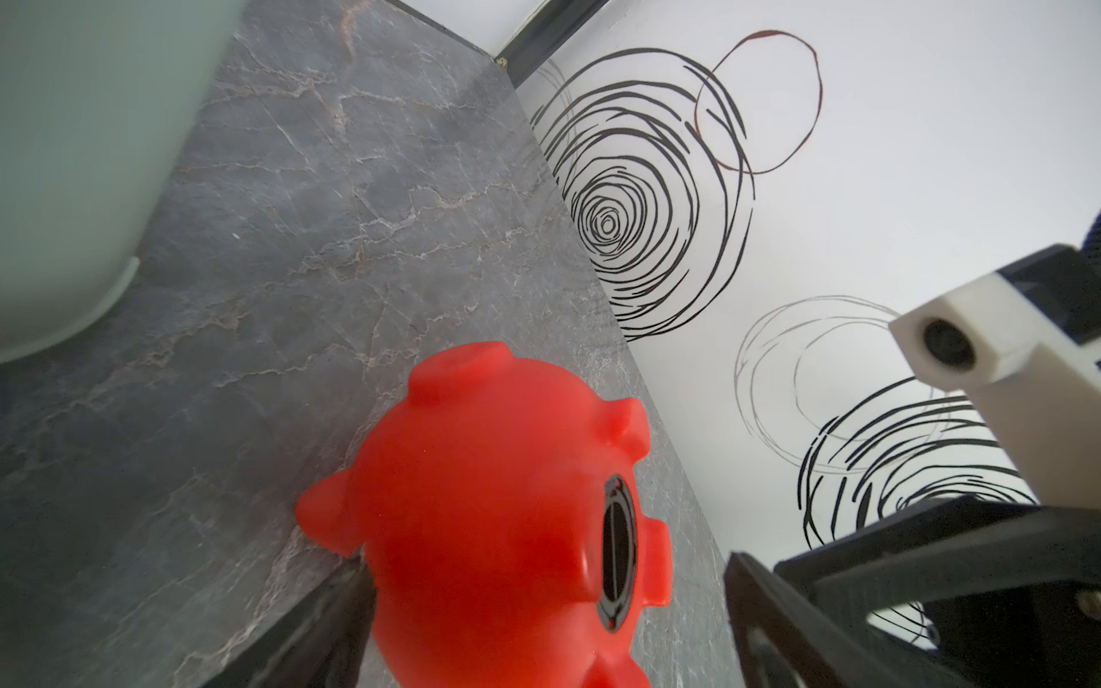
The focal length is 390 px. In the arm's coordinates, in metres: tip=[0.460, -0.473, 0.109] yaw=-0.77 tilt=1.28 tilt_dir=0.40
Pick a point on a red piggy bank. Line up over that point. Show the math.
Red piggy bank: pixel (483, 497)
Going straight down, the gripper lands at: (547, 565)
Gap right in the picture ≈ -0.017 m
Gap up in the picture ≈ 0.012 m
Picture right, in the arm's axes = (cos(yaw), sin(yaw)) = (cos(-0.77), sin(-0.77)) = (0.718, -0.696)
Picture up, in the arm's axes = (-sin(yaw), cos(yaw)) = (0.696, 0.718)
Move = gap right × picture right + gap up × picture up = -0.017 × (0.718, -0.696) + 0.012 × (0.696, 0.718) = (-0.004, 0.020) m
Target = tip + move = (0.460, -0.473) + (-0.004, 0.020) = (0.456, -0.453) m
Length of the move = √((-0.004)² + 0.020²) = 0.02040 m
Lined up before moving (within 0.02 m)? 0.02040 ≥ 0.02, so no
